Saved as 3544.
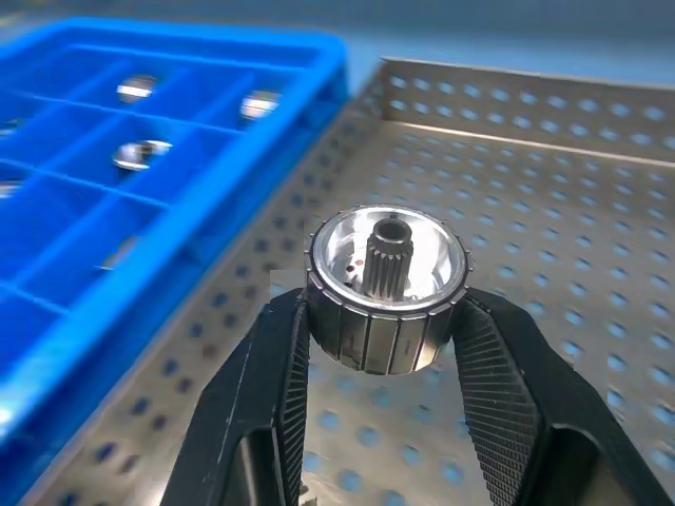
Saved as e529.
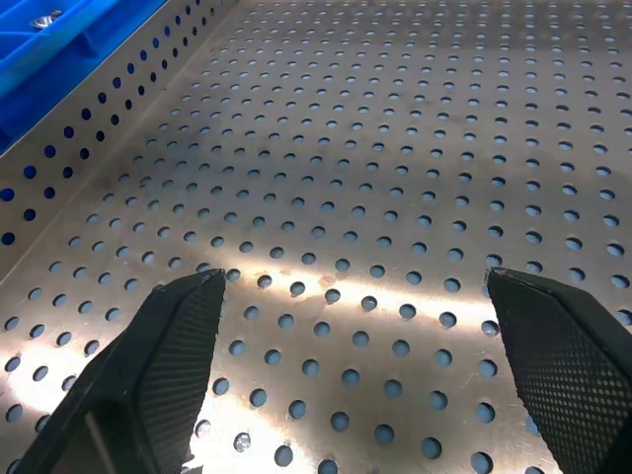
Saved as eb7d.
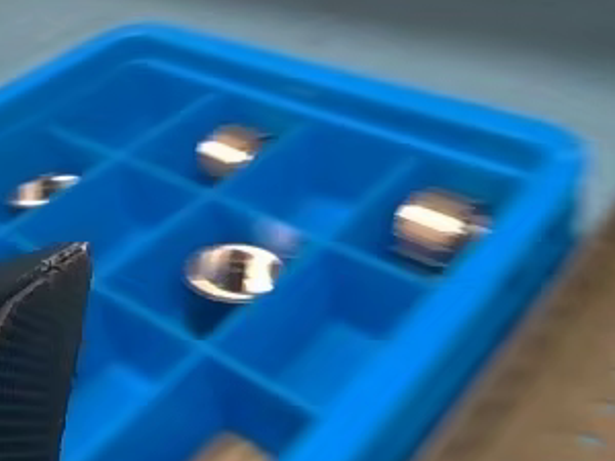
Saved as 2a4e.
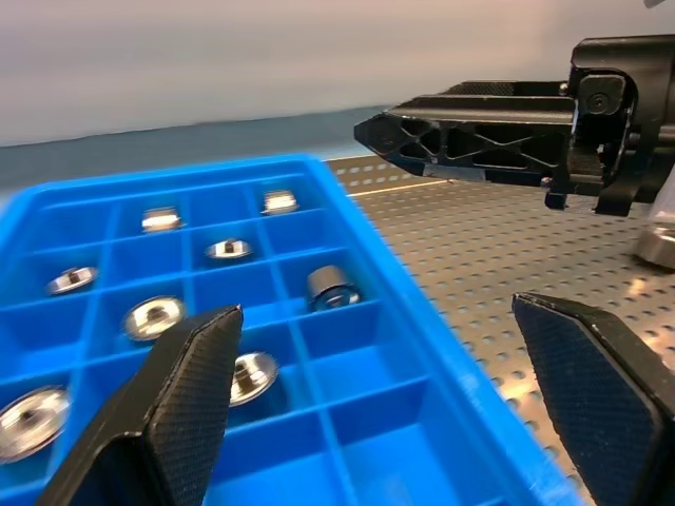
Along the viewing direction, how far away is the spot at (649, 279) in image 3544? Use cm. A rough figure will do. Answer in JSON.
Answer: {"estimate_cm": 18}
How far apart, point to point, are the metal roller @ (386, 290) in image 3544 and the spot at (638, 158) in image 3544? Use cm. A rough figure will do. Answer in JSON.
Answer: {"estimate_cm": 23}
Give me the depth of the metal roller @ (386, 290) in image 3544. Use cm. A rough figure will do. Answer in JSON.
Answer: {"estimate_cm": 9}
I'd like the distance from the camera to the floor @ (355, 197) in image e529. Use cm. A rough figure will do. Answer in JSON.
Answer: {"estimate_cm": 20}
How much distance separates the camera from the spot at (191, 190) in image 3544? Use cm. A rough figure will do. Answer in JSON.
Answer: {"estimate_cm": 17}
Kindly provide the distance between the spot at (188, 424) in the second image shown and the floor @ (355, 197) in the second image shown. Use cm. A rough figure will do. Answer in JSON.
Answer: {"estimate_cm": 15}
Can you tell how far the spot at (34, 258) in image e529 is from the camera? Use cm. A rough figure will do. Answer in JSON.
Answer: {"estimate_cm": 21}
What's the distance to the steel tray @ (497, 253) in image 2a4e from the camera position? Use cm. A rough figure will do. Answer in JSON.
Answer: {"estimate_cm": 37}
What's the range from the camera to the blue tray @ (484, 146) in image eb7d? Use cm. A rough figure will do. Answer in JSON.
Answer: {"estimate_cm": 28}
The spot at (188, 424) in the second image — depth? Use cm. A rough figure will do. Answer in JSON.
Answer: {"estimate_cm": 8}
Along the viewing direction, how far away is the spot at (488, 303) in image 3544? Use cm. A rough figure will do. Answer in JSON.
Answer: {"estimate_cm": 8}
